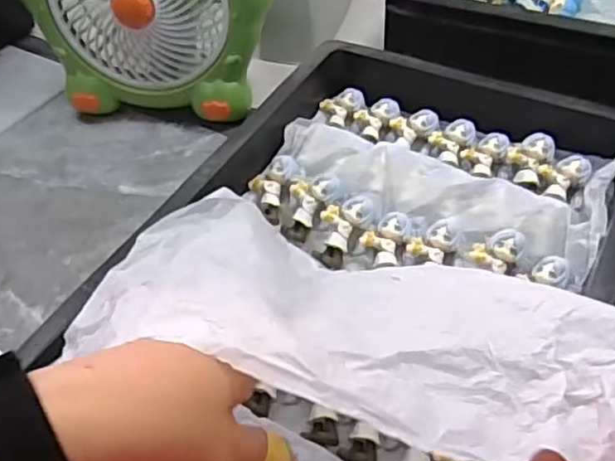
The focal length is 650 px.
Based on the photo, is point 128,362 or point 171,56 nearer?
point 128,362

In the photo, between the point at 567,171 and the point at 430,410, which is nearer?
the point at 430,410

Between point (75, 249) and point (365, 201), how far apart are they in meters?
0.264

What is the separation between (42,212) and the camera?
1.983 feet

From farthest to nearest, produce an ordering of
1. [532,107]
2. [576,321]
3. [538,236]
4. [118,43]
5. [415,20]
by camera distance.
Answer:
[118,43], [415,20], [532,107], [538,236], [576,321]

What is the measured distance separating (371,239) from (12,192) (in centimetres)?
36.6

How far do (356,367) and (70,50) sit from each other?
51.1cm

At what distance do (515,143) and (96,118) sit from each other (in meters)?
0.437

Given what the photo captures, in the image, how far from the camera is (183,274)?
0.325 m

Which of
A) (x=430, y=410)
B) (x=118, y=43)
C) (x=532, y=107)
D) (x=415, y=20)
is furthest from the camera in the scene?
(x=118, y=43)

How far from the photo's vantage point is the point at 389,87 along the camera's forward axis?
611 mm

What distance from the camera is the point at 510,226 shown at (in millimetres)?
499

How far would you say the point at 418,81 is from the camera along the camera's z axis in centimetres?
59.7

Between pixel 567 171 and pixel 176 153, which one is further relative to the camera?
pixel 176 153

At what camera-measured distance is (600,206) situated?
48.1 cm

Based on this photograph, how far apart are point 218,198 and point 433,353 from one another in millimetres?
224

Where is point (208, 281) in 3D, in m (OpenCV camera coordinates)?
(-0.050, 0.025, 0.322)

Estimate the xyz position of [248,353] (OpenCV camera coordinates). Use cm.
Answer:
(-2.4, 4.9, 26.0)

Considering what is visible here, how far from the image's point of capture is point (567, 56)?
60.8 centimetres

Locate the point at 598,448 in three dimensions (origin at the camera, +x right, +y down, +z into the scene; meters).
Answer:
(0.109, 0.082, 0.250)

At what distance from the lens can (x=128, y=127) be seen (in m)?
0.696

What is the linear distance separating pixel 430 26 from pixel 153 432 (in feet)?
1.779

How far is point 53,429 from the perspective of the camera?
206 millimetres
